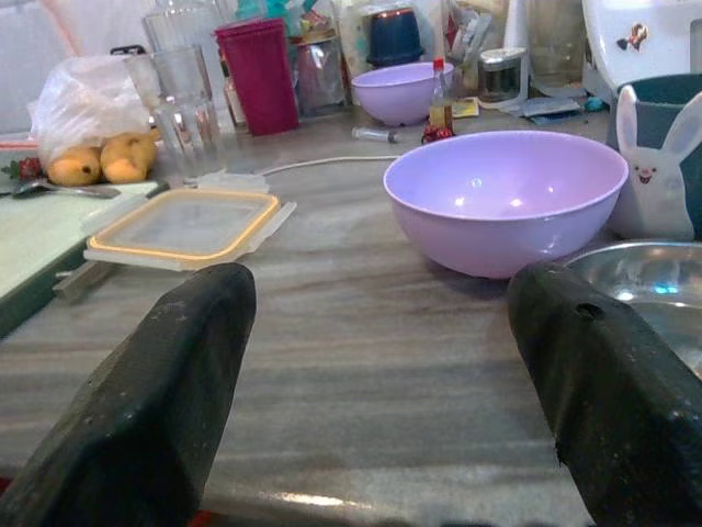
depth separation the spot at [545, 345] to the spot at [381, 266]: 23.3 centimeters
the spot at [551, 244] distance from the spot at [359, 268]: 13.5 centimeters
farther from viewpoint the spot at [551, 244] vs the spot at [9, 244]: The spot at [9, 244]
the spot at [591, 221] depth estimate: 22.5 centimeters
the spot at [359, 268] depth value: 31.8 centimeters
the spot at [11, 424] observed depth: 24.5 centimeters
